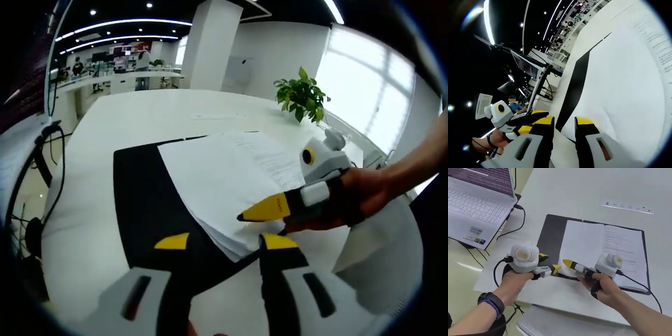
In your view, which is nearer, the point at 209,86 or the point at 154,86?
the point at 209,86

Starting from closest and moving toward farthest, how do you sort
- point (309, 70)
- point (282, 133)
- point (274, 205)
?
point (274, 205)
point (282, 133)
point (309, 70)

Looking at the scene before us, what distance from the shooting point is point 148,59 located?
2.90 m

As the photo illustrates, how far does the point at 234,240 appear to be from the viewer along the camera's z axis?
0.617 ft

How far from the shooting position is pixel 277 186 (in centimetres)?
29.5

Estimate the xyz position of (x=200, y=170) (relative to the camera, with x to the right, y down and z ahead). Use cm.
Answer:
(-5.0, 0.5, 29.0)

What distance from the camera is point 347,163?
0.16 m

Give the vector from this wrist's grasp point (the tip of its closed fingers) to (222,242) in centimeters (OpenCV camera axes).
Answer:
(-0.8, 4.2, 6.8)

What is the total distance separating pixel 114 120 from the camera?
393mm

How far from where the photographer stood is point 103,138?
0.30 metres

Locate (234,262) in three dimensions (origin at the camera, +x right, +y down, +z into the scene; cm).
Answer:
(1.1, 12.5, 16.5)

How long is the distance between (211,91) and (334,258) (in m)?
1.22

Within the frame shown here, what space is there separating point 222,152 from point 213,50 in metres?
2.86

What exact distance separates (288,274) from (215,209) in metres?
0.18

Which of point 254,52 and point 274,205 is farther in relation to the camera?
point 254,52

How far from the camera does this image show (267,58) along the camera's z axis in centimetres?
234.3

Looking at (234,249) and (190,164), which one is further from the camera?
(190,164)

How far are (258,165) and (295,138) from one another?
374mm

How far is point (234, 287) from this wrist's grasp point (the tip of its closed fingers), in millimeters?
92

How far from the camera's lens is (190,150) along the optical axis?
0.34 m

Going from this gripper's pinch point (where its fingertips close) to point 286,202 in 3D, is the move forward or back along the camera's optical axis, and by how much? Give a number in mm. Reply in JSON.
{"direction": "forward", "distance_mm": 34}

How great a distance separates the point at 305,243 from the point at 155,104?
2.327 feet

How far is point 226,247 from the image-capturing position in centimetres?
17.8

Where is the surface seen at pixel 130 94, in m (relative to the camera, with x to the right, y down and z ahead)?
(-0.580, -0.450, 0.680)

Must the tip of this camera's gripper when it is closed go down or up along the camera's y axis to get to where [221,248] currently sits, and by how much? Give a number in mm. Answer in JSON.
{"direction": "down", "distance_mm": 48}

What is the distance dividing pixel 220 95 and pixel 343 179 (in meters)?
1.00

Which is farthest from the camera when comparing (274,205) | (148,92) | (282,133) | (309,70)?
(309,70)
